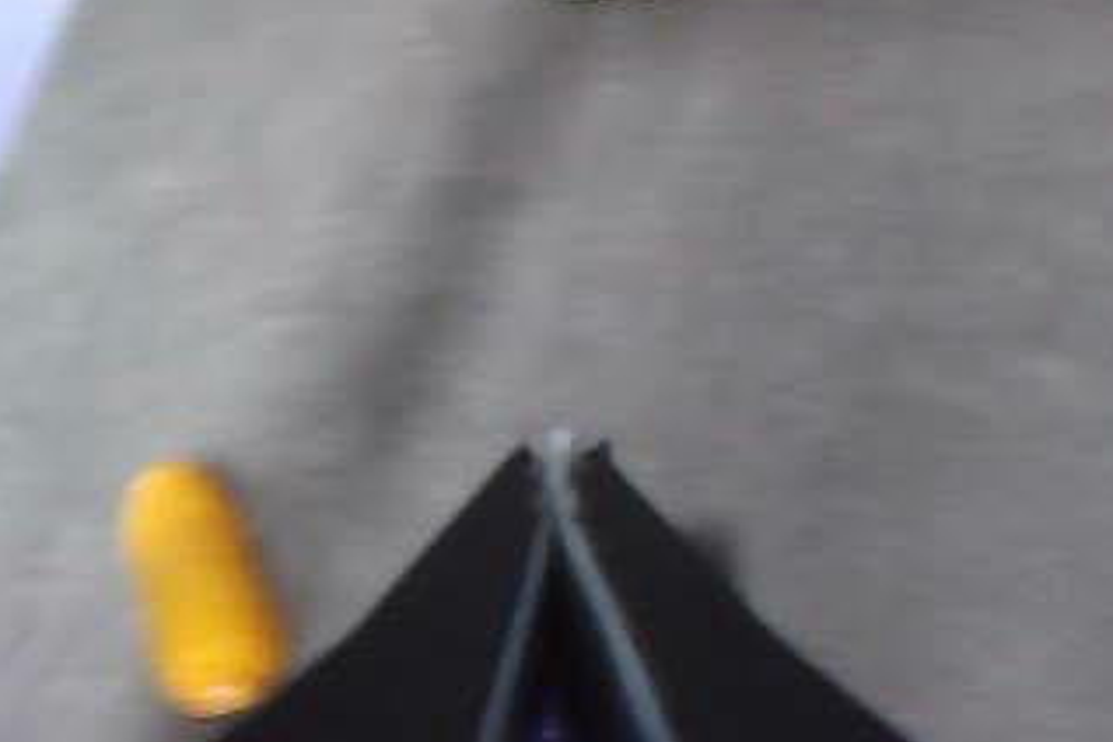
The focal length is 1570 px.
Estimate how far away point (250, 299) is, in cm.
75.6
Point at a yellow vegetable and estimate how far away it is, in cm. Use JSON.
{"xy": [204, 586], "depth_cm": 62.2}
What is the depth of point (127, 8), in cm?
101.1
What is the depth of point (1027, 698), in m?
0.422
